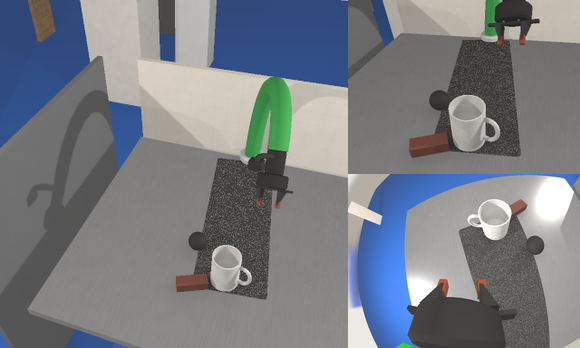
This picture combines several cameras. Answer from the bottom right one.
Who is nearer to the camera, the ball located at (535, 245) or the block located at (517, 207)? When the ball located at (535, 245) and the block located at (517, 207) are compared by distance to the camera, the closer is the ball.
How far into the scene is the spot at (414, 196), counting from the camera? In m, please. The spot at (414, 196) lies at roughly 1.459 metres from the camera.
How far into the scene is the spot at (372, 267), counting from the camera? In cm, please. The distance from the camera to the spot at (372, 267) is 172.7 centimetres.
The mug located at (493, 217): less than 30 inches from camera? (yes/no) yes
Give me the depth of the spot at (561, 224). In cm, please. The depth of the spot at (561, 224) is 23.2 centimetres.
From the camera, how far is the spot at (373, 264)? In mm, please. From the lens, the spot at (373, 264) is about 1730 millimetres away.
